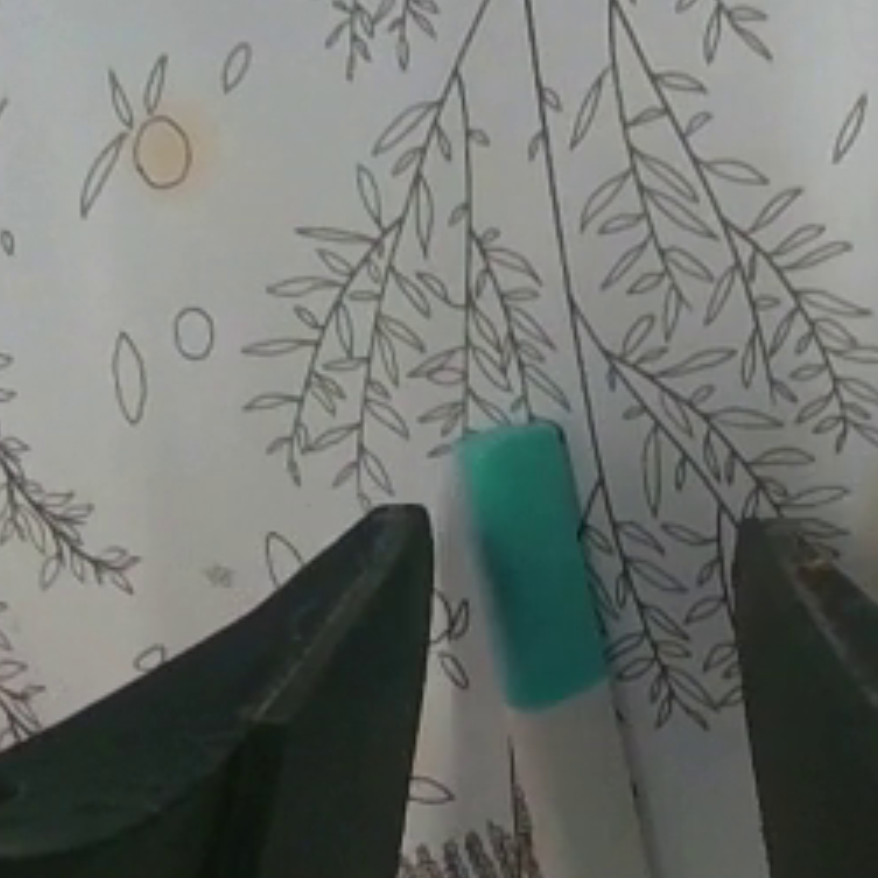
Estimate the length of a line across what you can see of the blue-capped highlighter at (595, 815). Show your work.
Actual size ≈ 1.2 cm
Edge pixels: (535, 828), (635, 808)
Size in the image = √((635 − 535)² + (828 − 808)²) = 102 px
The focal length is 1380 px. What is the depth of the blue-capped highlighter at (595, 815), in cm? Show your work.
Distance from the camera = focal length × actual size / size in the image = 1380 × 1.2 / 102 = 16.2 cm
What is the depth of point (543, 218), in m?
0.16
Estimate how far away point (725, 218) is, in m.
0.15
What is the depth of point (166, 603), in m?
0.18
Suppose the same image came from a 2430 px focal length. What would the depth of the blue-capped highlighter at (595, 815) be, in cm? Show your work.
Distance from the camera = focal length × actual size / size in the image = 2430 × 1.2 / 102 = 28.6 cm
